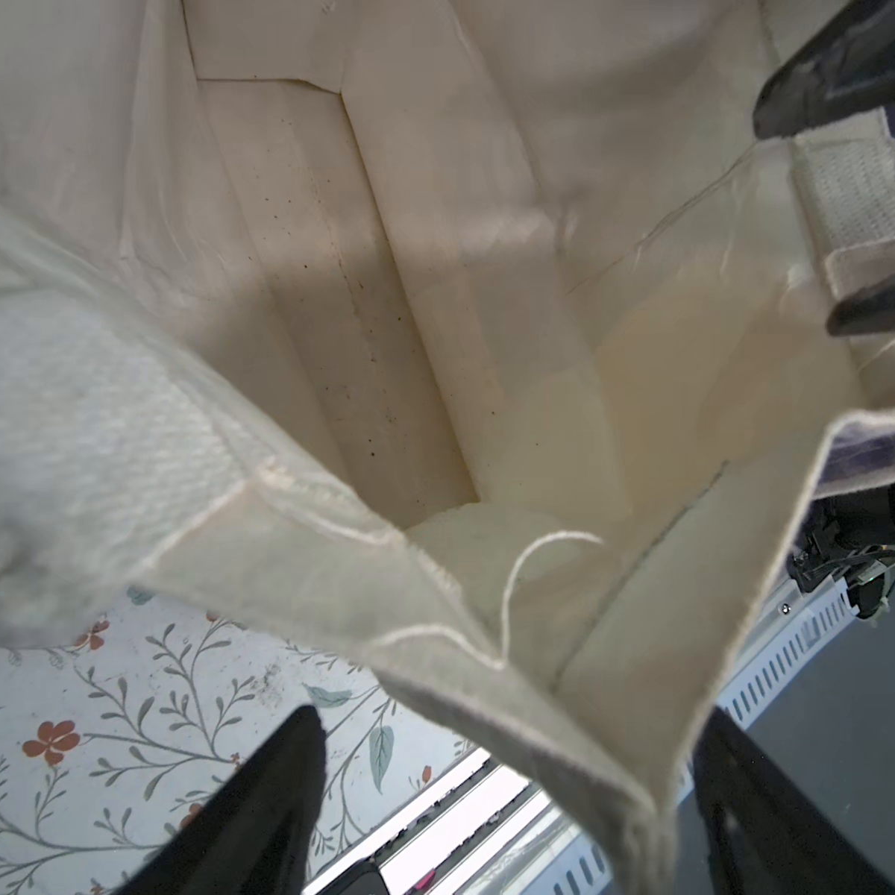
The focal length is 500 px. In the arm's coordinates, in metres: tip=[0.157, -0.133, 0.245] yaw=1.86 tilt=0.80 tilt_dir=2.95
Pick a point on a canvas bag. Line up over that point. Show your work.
Canvas bag: at (409, 271)
Spot straight below the gripper: (337, 620)
Error right in the picture ~ 0.026 m
Error up in the picture ~ 0.206 m
Picture right, in the arm's axes = (cos(yaw), sin(yaw)) = (cos(1.86), sin(1.86)) = (-0.285, 0.958)
Picture up, in the arm's axes = (-sin(yaw), cos(yaw)) = (-0.958, -0.285)
Move = error right * picture right + error up * picture up = 0.026 * (-0.285, 0.958) + 0.206 * (-0.958, -0.285) = (-0.205, -0.034) m
New position = tip + move = (0.157, -0.133) + (-0.205, -0.034) = (-0.048, -0.167) m
Length of the move = sqrt((-0.205)**2 + (-0.034)**2) = 0.208 m
Lined up to begin with (within 0.02 m)? 0.208 >= 0.02, so no
